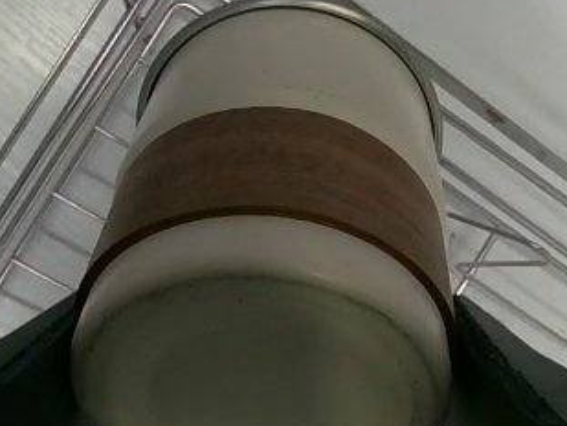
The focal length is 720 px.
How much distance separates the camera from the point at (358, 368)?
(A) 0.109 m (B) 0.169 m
A
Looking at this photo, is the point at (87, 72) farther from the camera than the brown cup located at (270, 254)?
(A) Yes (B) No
A
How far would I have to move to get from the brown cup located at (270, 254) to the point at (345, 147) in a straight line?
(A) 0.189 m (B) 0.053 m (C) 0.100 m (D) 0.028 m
D
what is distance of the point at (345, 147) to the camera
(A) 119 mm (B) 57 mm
A
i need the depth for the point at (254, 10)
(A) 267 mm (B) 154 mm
B
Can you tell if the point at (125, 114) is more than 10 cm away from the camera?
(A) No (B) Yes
B
